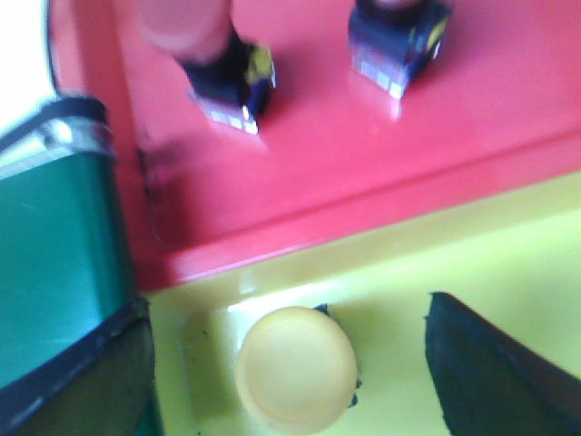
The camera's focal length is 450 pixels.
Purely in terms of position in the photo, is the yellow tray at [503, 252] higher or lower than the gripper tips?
higher
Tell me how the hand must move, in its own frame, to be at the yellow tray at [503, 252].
96 mm to the right, 22 mm down, 92 mm forward
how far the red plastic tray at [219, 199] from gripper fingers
131 mm
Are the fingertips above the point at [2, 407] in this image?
yes
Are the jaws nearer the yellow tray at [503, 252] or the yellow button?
the yellow button
